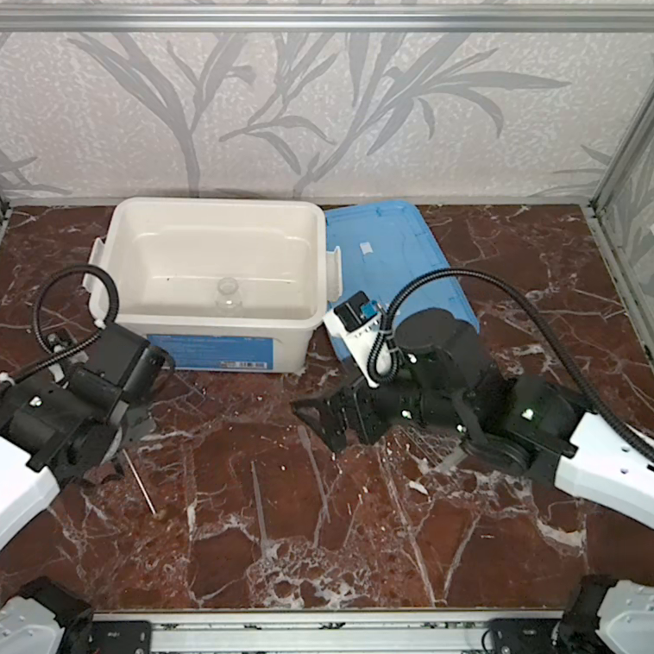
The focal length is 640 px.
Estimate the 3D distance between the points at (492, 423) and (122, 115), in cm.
84.0
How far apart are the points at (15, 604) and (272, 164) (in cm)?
82.9
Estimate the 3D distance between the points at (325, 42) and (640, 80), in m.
0.545
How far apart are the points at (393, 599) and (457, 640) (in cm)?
9.2
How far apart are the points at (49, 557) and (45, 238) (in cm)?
57.2
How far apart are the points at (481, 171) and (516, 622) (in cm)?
77.3
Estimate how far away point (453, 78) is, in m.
1.075
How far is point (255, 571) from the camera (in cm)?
81.7
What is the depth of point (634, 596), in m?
0.625
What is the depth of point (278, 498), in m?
0.877
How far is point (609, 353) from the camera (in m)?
1.033
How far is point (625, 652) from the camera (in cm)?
61.9
